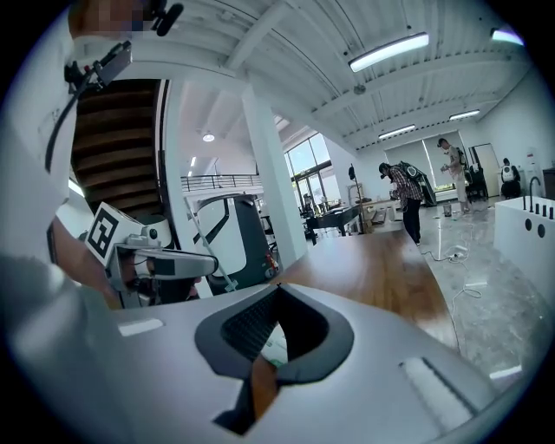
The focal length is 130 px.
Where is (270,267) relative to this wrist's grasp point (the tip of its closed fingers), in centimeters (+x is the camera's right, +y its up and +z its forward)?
(-10.2, -50.7, 137.2)

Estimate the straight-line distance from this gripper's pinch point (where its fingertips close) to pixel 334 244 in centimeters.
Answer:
81.2

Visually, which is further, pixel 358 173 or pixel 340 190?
pixel 340 190

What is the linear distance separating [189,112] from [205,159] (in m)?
2.825

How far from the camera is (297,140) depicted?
6691 mm

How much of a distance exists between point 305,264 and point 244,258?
0.867 metres

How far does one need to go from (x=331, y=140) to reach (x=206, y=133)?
16.841 ft

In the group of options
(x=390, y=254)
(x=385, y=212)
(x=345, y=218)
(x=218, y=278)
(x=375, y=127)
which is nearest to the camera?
(x=390, y=254)

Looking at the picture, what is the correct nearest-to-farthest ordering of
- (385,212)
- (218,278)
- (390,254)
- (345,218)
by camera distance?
1. (390,254)
2. (218,278)
3. (345,218)
4. (385,212)

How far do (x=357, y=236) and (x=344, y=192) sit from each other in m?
5.472

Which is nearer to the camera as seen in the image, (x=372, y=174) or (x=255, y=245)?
(x=255, y=245)

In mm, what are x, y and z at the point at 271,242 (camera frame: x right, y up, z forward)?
(-176, -526, 3006)

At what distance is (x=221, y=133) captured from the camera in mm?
5039

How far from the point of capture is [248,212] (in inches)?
57.00

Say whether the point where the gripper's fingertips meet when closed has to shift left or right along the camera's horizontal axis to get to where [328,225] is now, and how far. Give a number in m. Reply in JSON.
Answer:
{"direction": "right", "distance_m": 0.594}

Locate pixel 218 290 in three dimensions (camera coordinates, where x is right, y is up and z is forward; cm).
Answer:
(-62.9, -73.1, 117.5)

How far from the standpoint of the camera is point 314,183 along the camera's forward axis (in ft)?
22.531

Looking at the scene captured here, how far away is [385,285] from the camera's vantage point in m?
0.307

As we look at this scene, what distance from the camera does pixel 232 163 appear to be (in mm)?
6542

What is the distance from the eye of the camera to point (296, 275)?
21.78 inches

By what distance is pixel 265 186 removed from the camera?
1316mm

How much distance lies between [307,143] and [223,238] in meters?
7.161

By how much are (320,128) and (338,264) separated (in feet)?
10.077

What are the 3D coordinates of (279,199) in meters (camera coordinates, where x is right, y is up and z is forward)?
(0.002, 0.194, 1.212)

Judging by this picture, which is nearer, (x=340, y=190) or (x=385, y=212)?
(x=385, y=212)

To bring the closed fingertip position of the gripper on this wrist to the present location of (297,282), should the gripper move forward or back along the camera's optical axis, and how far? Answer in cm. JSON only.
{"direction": "forward", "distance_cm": 38.9}

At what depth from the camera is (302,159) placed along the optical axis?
699.0 centimetres
